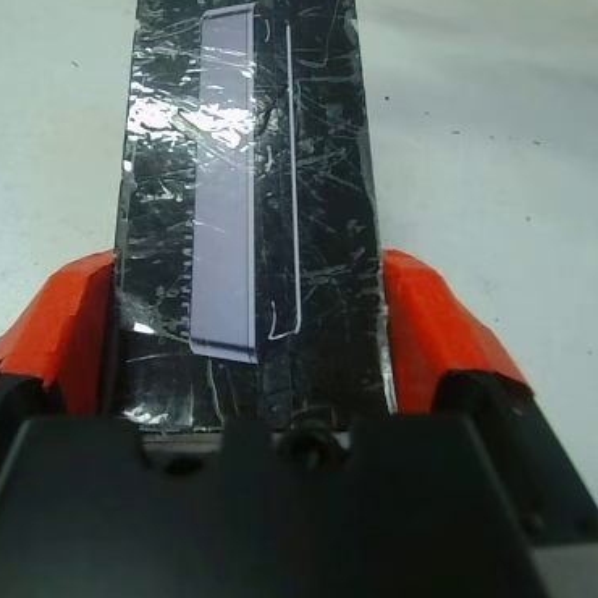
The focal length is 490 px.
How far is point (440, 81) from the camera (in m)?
0.210
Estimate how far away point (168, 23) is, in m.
0.138
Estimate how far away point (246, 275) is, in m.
0.111
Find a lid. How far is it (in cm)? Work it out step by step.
Position in the image: (244, 193)
Endpoints: (117, 202), (374, 197)
Size in pixels = √((374 - 117)² + (202 - 197)²) = 257 px
Actual size ≈ 6.2 cm
Depth = focal length · actual size / size in pixels = 490 · 6.2 / 257 = 11.8 cm
